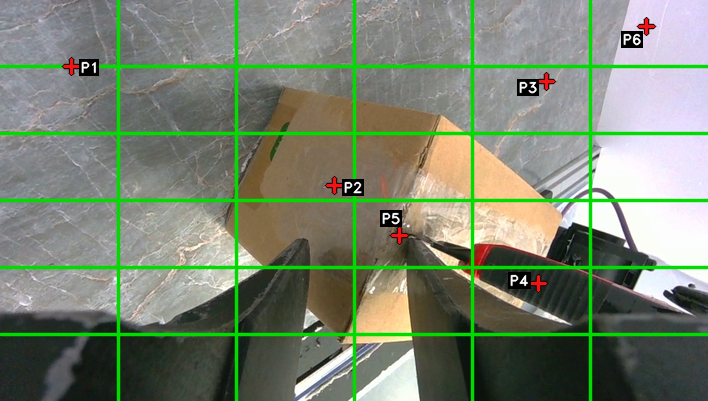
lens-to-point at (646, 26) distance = 21.3 inches
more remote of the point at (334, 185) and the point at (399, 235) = the point at (334, 185)
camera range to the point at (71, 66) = 5.9 inches
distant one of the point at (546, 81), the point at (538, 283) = the point at (546, 81)
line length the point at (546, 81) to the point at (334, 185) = 15.3 inches
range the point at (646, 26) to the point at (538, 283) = 24.7 inches
